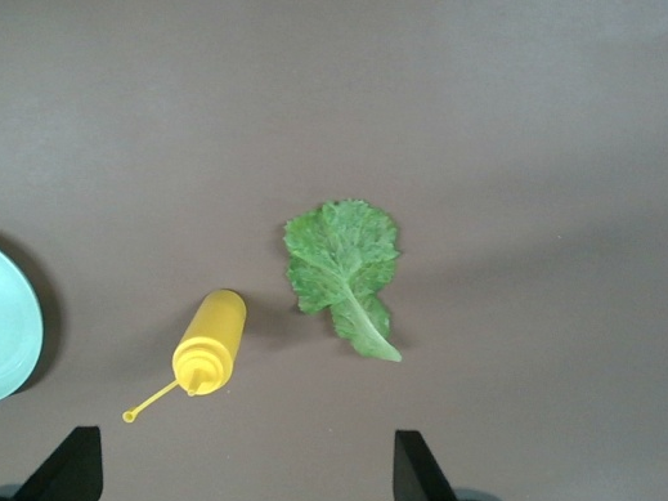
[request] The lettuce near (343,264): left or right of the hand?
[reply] The lettuce near (343,264)? right.
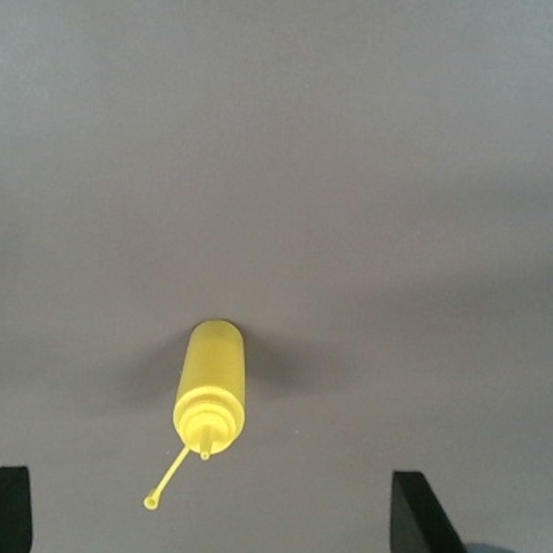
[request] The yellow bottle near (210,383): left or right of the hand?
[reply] The yellow bottle near (210,383)? left.
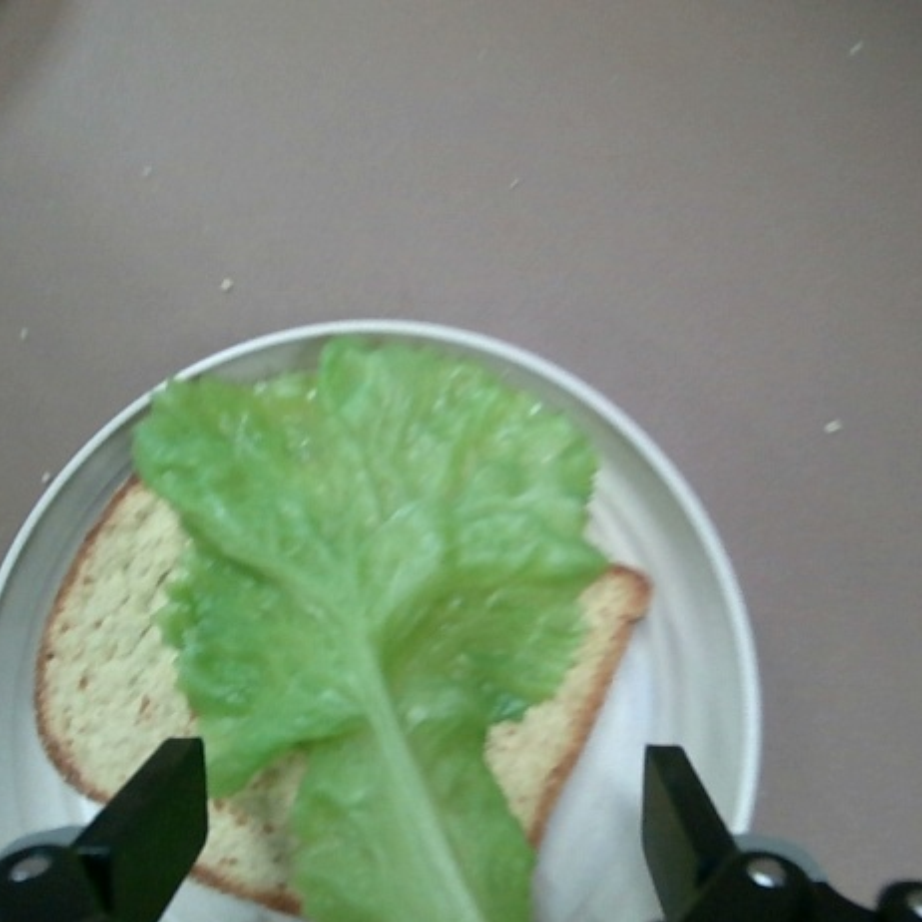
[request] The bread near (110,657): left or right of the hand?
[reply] The bread near (110,657)? left.
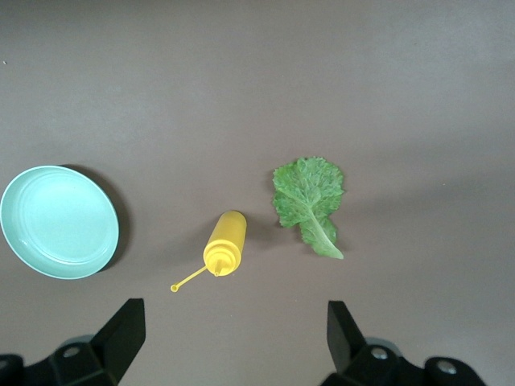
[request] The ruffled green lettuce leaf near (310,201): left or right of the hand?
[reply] The ruffled green lettuce leaf near (310,201)? right.
